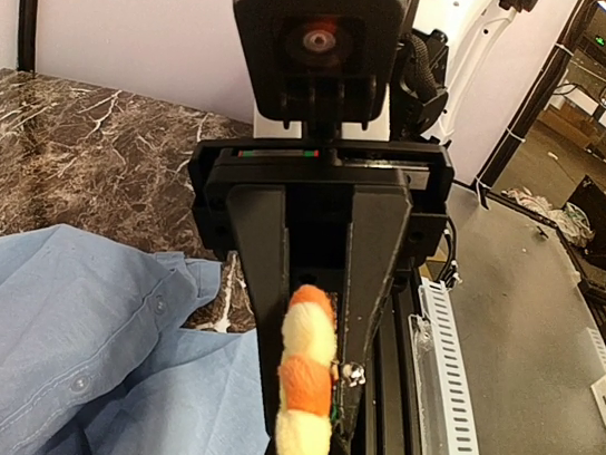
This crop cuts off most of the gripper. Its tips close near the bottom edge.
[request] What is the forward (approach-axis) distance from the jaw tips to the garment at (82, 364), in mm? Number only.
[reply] 71
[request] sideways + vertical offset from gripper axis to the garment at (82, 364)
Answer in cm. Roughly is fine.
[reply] left by 11 and down by 4
